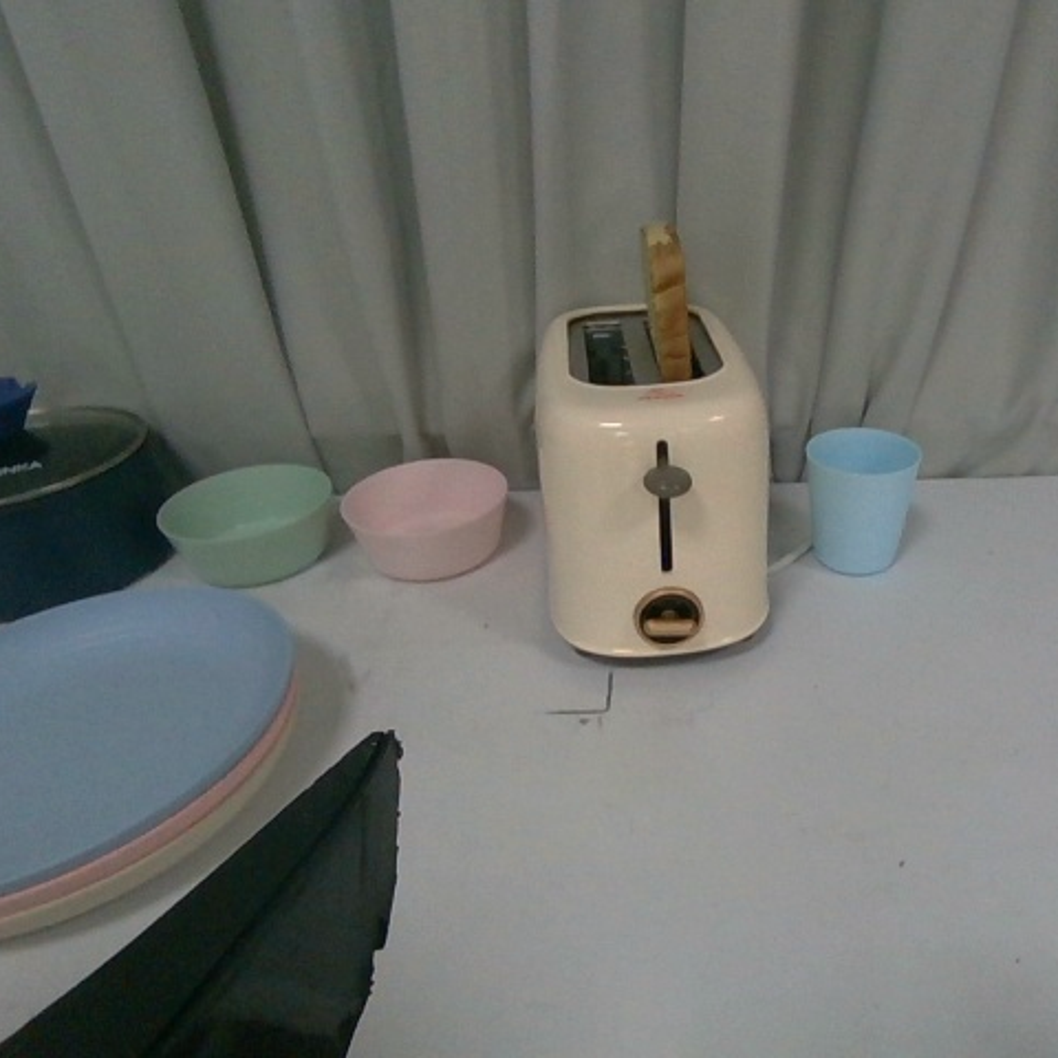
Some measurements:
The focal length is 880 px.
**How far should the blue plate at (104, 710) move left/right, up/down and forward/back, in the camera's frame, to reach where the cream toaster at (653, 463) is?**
31.3 cm right, 13.7 cm up, 4.0 cm back

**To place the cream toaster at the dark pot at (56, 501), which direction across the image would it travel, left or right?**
left

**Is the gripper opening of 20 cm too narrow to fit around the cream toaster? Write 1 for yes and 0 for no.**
0

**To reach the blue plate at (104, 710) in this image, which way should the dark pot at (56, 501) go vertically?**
down

